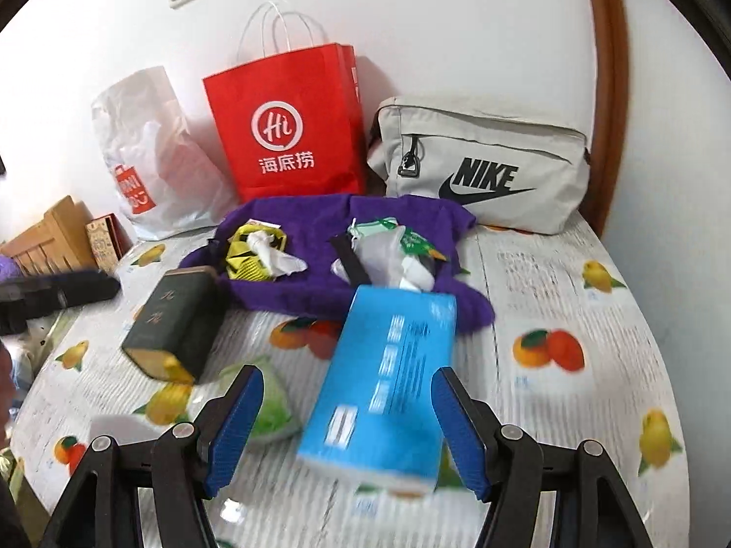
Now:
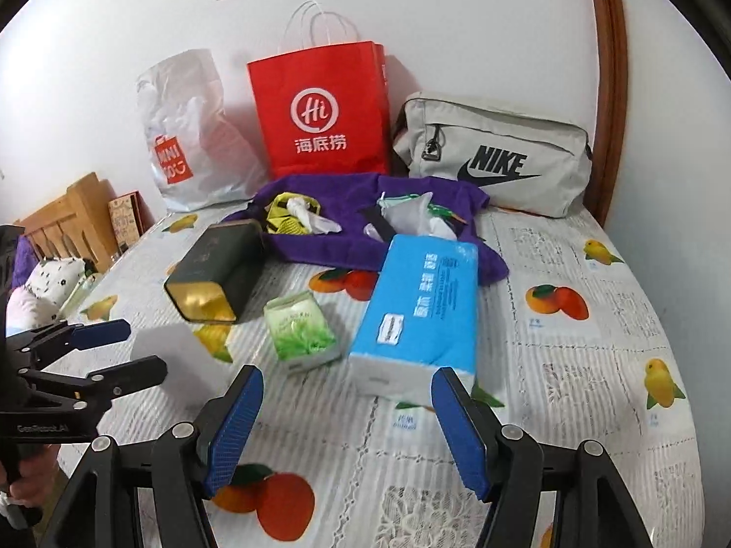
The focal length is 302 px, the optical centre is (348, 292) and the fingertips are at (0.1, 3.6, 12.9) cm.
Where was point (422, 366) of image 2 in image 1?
[375, 471]
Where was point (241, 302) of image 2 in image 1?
[200, 362]
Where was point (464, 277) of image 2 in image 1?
[435, 349]
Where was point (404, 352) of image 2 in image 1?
[356, 455]
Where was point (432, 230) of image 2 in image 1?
[405, 274]
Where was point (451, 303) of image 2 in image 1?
[415, 389]
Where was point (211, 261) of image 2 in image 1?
[163, 323]
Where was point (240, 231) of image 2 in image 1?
[194, 282]
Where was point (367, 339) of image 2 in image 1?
[316, 437]
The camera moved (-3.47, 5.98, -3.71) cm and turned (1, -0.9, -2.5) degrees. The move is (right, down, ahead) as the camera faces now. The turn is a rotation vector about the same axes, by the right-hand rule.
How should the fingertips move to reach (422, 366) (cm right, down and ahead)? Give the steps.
In image 1: (375, 471)
Lens distortion: too large to triangulate
Depth: about 18.9 cm
Right of the camera: about 4.8 cm
Down from the camera: about 4.8 cm
From the fingertips = (right, down, depth) - fingertips = (4.8, 4.8, 18.9) - (0.1, 3.6, 12.9) = (4.7, 1.2, 6.0) cm
Between the fingers? no
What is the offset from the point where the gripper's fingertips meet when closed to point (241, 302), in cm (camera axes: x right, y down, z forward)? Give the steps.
In image 1: (200, 362)
Lens distortion: too large to triangulate
Depth: about 31.9 cm
Right of the camera: about -11.7 cm
Down from the camera: about 1.1 cm
From the fingertips = (right, down, depth) - fingertips = (-11.7, 1.1, 31.9) - (0.1, 3.6, 12.9) = (-11.8, -2.5, 19.0) cm
Between the fingers? no
